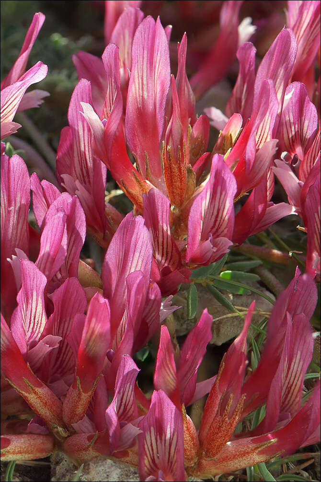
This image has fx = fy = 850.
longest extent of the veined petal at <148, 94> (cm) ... 2.2
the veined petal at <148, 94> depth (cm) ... 11.7
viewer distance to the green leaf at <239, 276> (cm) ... 13.0
